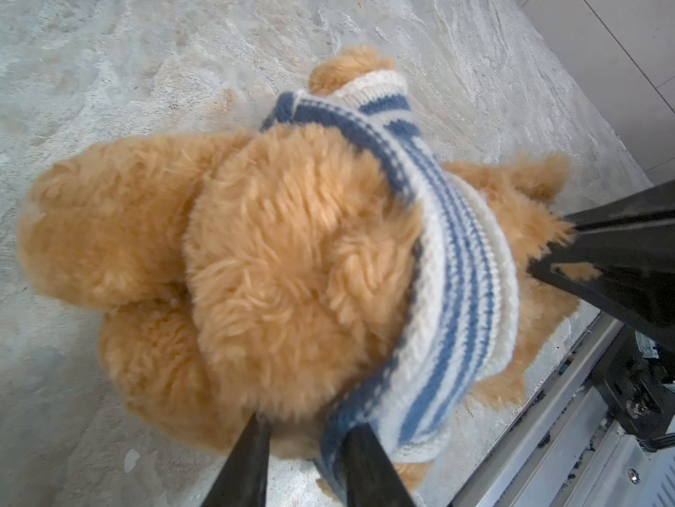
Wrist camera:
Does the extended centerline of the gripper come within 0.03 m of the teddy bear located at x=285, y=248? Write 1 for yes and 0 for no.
0
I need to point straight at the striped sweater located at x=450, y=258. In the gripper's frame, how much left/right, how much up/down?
Move 4.3 cm right and 4.5 cm up.
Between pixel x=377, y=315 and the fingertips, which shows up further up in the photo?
In the photo, pixel x=377, y=315 appears further up.
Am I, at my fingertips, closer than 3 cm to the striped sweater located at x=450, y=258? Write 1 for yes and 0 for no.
0
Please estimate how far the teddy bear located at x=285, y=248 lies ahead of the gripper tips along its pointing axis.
Close to 1.9 cm.
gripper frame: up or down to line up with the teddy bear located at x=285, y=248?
You'd move up.
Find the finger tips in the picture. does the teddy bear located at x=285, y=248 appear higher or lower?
The teddy bear located at x=285, y=248 is higher in the picture.
